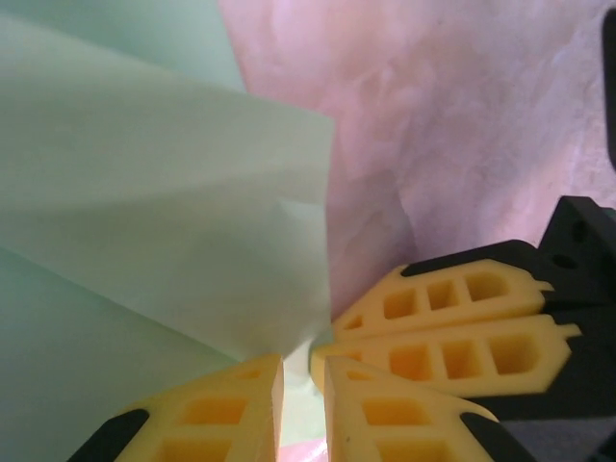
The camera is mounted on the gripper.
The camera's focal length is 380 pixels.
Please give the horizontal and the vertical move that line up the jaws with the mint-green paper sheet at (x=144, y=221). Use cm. left: 3.1, up: 4.2
